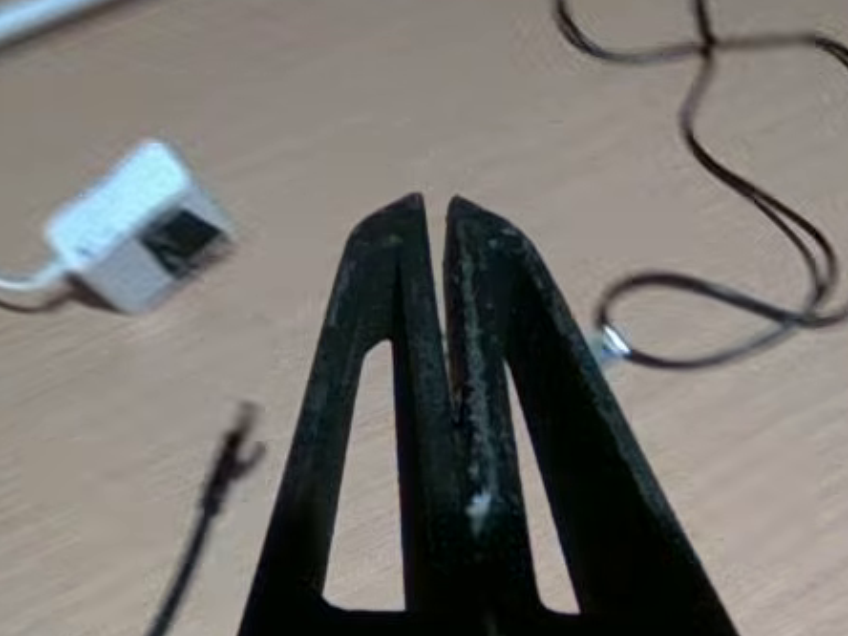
(1) How far away does the adapter sit from the point where this was shot? In cm, please. Write numbers in words.
Solution: forty-eight centimetres
(2) Width of the adapter please. In cm, please. Write numbers in words.
Solution: six centimetres
